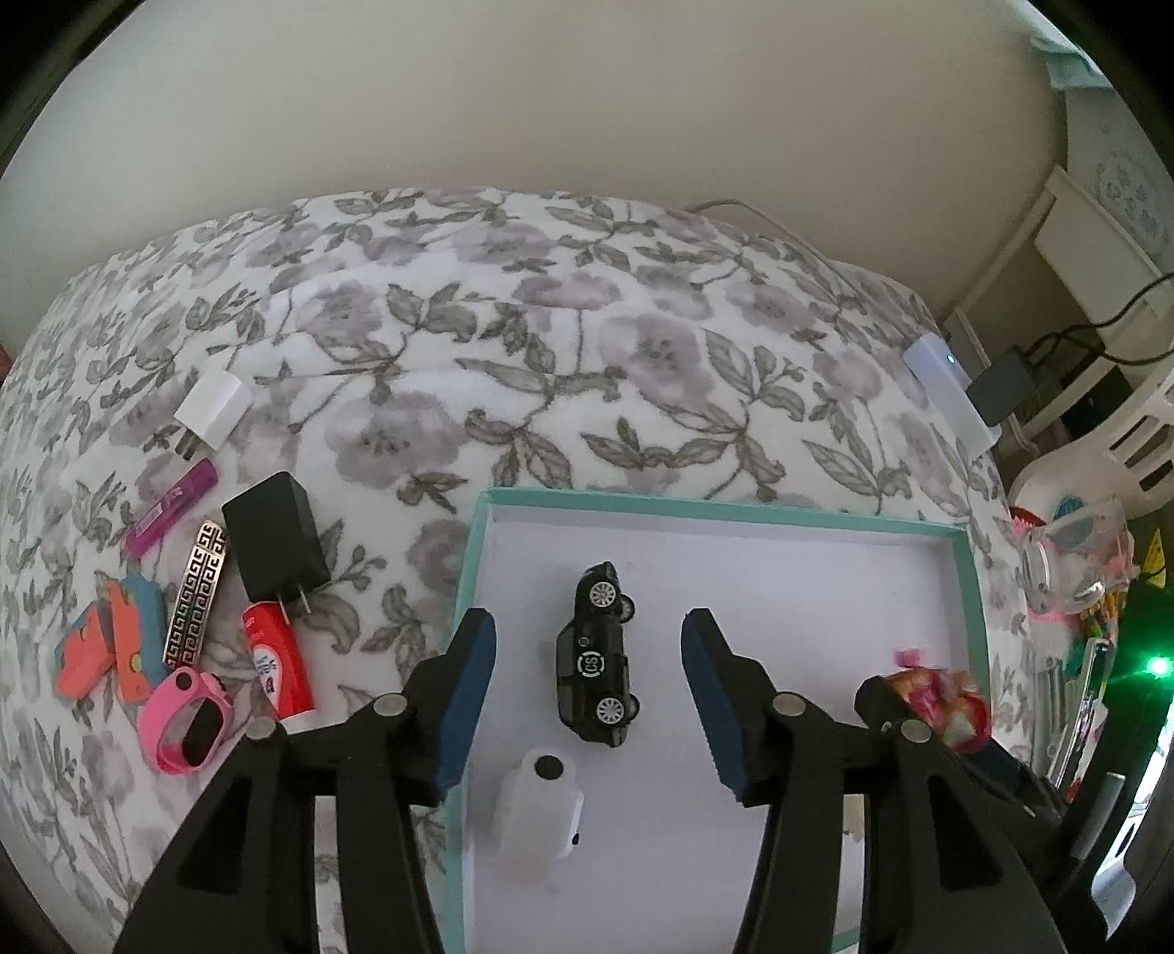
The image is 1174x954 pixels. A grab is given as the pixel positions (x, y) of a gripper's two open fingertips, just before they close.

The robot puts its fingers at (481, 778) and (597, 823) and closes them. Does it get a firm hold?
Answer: Yes

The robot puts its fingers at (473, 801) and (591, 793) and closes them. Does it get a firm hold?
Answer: Yes

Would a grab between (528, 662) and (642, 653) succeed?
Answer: Yes

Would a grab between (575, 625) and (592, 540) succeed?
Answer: No

